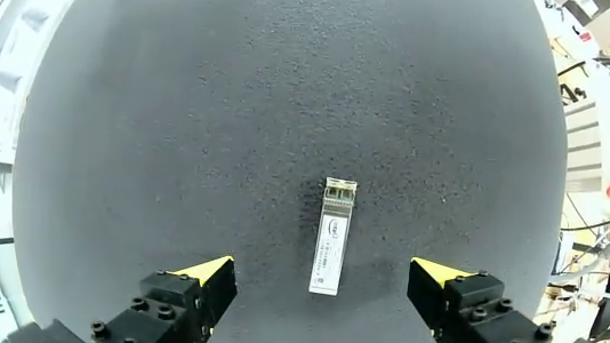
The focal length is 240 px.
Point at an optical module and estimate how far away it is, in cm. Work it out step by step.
Location: (332, 238)
Endpoints: (317, 234), (347, 239)
Size in pixels = sqrt((347 - 317)**2 + (239 - 234)**2) = 30 px
True size ~ 1.4 cm
Depth = focal length * true size / size in pixels = 240 * 1.4 / 30 = 11.2 cm
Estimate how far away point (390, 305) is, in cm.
11.2
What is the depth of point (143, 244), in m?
0.116
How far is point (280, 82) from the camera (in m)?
0.124
